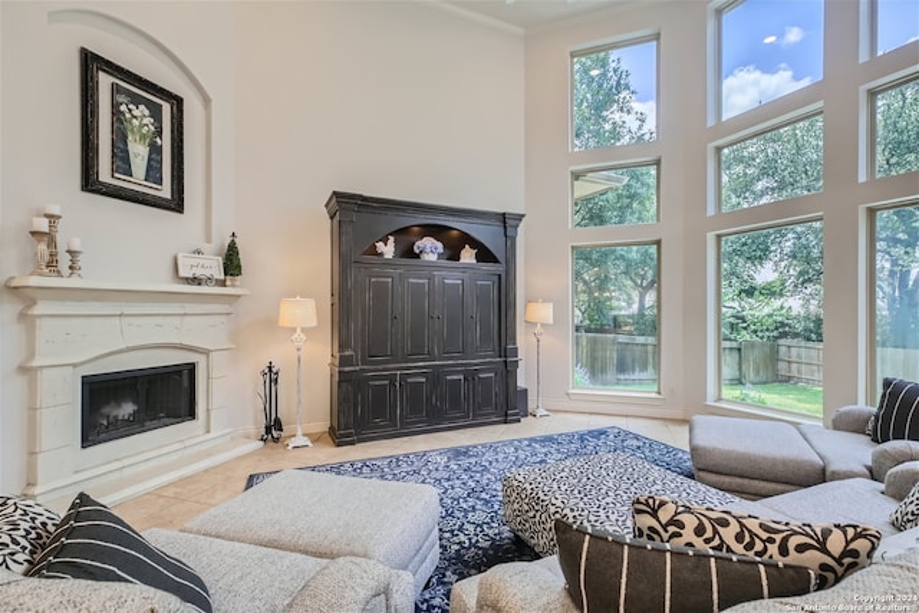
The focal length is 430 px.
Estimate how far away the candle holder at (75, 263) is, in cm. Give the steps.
Edge pixels: (74, 244), (74, 277)
Real size: about 23.5 cm
Size in pixels = 277 - 244 = 33 px
Depth = focal length * real size / size in pixels = 430 * 23.5 / 33 = 306.2 cm
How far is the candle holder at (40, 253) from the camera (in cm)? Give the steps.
Edge pixels: (38, 231), (38, 275)
Real size: about 29.8 cm
Size in pixels = 275 - 231 = 44 px
Depth = focal length * real size / size in pixels = 430 * 29.8 / 44 = 291.2 cm
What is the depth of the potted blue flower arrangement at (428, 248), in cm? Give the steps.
Edge pixels: (413, 248), (444, 248)
Real size: about 34.6 cm
Size in pixels = 444 - 413 = 31 px
Depth = focal length * real size / size in pixels = 430 * 34.6 / 31 = 479.9 cm
